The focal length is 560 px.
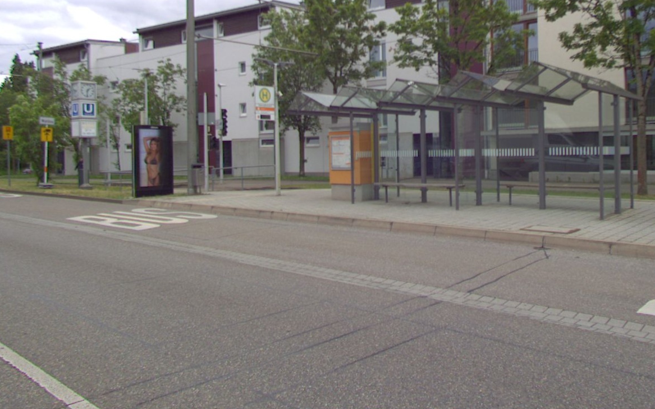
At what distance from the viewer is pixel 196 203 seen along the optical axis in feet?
52.0

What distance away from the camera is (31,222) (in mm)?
15190

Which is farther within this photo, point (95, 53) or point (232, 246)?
point (95, 53)

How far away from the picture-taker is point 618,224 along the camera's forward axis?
922 centimetres

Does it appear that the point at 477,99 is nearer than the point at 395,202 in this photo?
Yes

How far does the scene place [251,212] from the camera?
13566 mm

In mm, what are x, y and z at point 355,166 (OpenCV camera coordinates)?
(723, -949, 14269)

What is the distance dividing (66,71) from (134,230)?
4273cm

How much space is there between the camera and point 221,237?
429 inches

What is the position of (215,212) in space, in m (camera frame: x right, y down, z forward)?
(-2.84, 0.19, 14.59)

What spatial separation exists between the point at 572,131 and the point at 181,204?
1652 cm

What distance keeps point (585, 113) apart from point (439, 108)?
44.9 ft

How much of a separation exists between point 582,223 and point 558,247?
5.69 feet

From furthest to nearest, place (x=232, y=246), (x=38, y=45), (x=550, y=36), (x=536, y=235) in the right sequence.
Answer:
(x=38, y=45), (x=550, y=36), (x=232, y=246), (x=536, y=235)

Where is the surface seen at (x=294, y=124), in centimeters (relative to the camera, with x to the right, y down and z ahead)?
(-186, -454, 3247)

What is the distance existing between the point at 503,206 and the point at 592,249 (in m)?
4.42

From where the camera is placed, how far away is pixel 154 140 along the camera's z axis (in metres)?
19.3

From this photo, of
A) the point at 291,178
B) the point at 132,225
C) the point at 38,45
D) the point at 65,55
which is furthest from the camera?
the point at 65,55

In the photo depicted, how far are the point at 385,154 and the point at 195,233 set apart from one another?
202 inches

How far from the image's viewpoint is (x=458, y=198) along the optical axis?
47.4ft

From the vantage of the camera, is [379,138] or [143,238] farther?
[379,138]

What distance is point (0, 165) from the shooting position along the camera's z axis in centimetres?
7260

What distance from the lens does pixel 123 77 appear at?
149 feet
